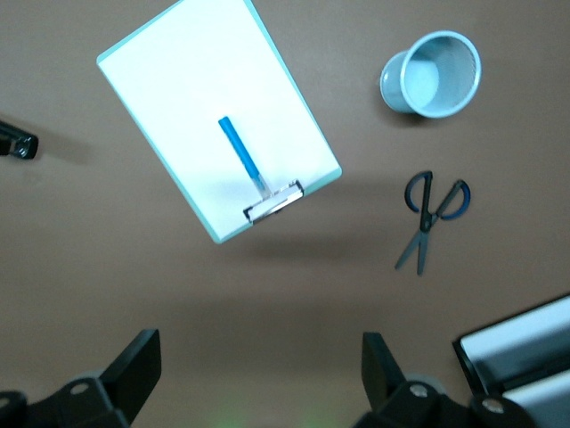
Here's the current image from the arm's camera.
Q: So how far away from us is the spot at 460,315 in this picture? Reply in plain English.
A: It's roughly 567 mm from the lens.
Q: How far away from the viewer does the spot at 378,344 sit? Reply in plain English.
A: That's 134 mm.
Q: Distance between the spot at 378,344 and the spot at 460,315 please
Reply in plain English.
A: Around 514 mm, point to point.
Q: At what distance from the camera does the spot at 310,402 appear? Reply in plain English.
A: The camera is 613 mm from the spot at 310,402.
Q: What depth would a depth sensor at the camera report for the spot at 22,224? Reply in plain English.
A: Approximately 529 mm.
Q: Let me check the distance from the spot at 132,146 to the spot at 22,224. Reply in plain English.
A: ~219 mm
